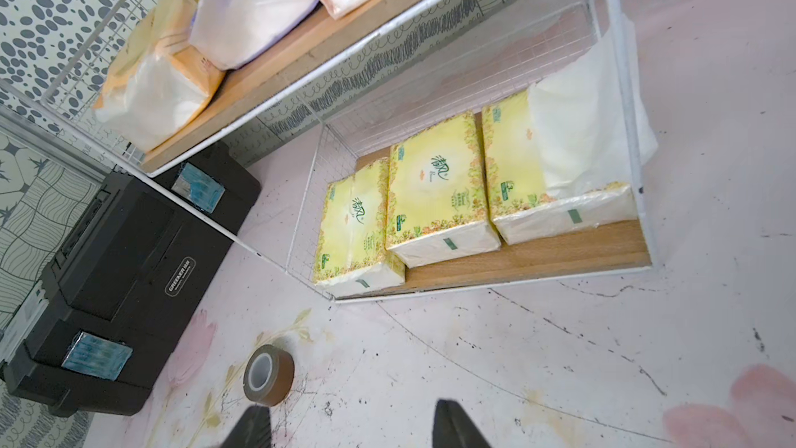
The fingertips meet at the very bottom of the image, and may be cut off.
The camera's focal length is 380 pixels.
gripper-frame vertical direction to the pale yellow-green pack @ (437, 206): Down
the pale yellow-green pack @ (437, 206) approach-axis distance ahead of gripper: 23.4 cm
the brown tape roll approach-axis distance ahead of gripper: 23.4 cm
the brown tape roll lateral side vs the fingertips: Left
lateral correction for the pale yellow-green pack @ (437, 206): Right 7.6 cm
